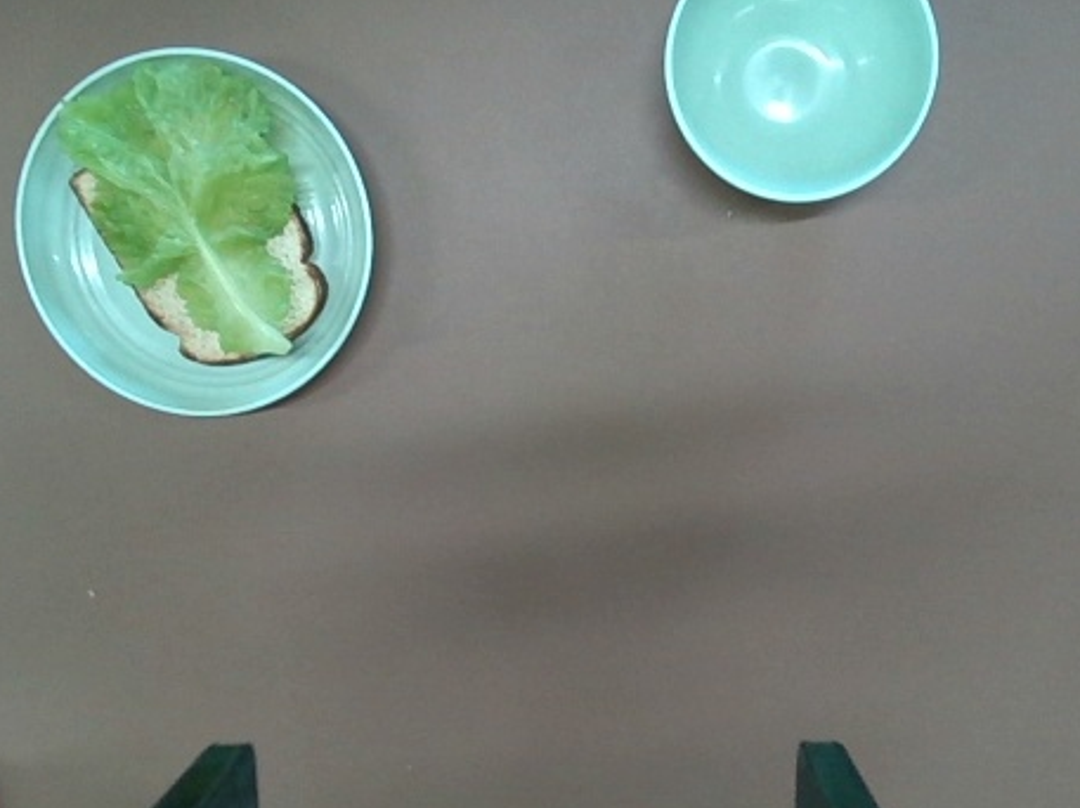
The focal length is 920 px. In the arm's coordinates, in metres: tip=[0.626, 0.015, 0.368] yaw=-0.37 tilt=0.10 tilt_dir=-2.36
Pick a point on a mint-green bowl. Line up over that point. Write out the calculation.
Mint-green bowl: pixel (802, 34)
Where the gripper would land: (594, 409)
Offset right in the image ~ 0.112 m
Offset up in the image ~ 0.202 m
Image right, in the arm's axes = (cos(yaw), sin(yaw)) = (cos(-0.37), sin(-0.37)) = (0.932, -0.362)
Image up, in the arm's axes = (-sin(yaw), cos(yaw)) = (0.362, 0.932)
Move = offset right * image right + offset up * image up = 0.112 * (0.932, -0.362) + 0.202 * (0.362, 0.932) = (0.178, 0.148) m
New position = tip + move = (0.626, 0.015) + (0.178, 0.148) = (0.804, 0.163) m
Distance to move = sqrt(0.178**2 + 0.148**2) = 0.231 m
Already lined up (within 0.02 m)? 0.231 >= 0.02, so no
